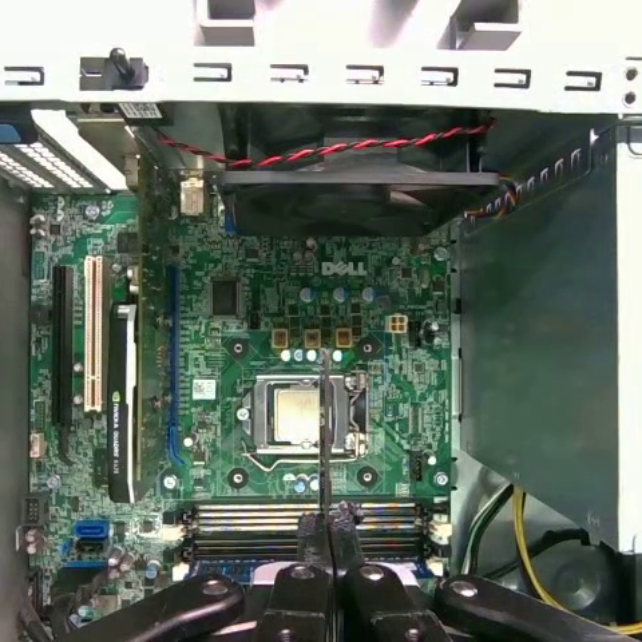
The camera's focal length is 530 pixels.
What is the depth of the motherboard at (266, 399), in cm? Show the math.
True span ≈ 24.4 cm
Edges: (31, 393), (449, 405)
Apparent span = √((449 - 31)² + (405 - 393)²) = 418 px
Depth = focal length · true span / apparent span = 530 · 24.4 / 418 = 30.9 cm
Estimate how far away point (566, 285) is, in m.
0.203
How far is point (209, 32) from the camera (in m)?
0.286
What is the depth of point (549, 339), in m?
0.216
